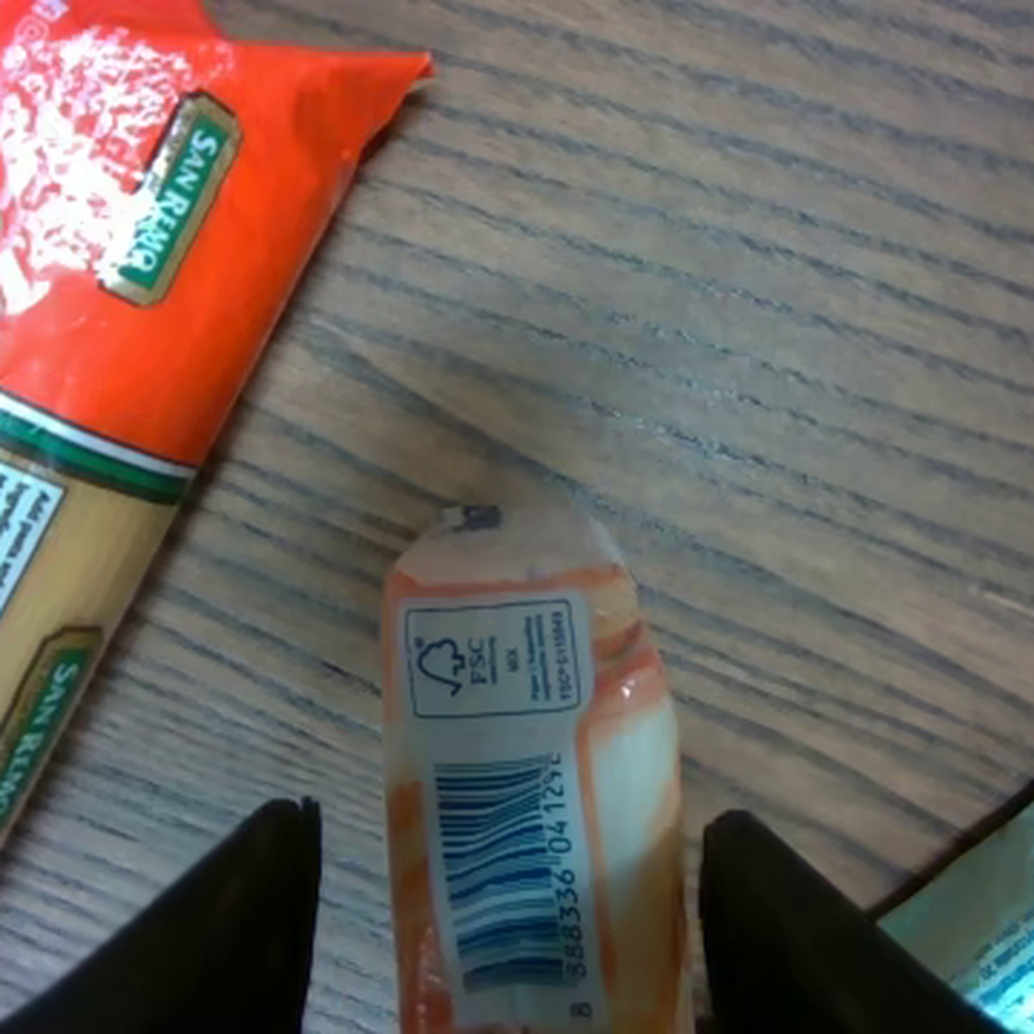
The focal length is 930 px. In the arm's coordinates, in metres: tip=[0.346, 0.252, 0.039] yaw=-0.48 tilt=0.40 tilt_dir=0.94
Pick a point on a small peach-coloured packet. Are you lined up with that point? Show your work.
Small peach-coloured packet: at (535, 662)
Where the gripper would land: (509, 855)
Error right in the image ≈ 0.001 m
Error up in the image ≈ 0.021 m
Image right, in the arm's axes = (cos(yaw), sin(yaw)) = (cos(-0.48), sin(-0.48)) = (0.887, -0.462)
Image up, in the arm's axes = (-sin(yaw), cos(yaw)) = (0.462, 0.887)
Move = error right × image right + error up × image up = 0.001 × (0.887, -0.462) + 0.021 × (0.462, 0.887) = (0.011, 0.018) m
Target = tip + move = (0.346, 0.252) + (0.011, 0.018) = (0.357, 0.270) m
Length of the move = √(0.011² + 0.018²) = 0.021 m
Lined up (within 0.02 m)? 0.021 ≥ 0.02, so no
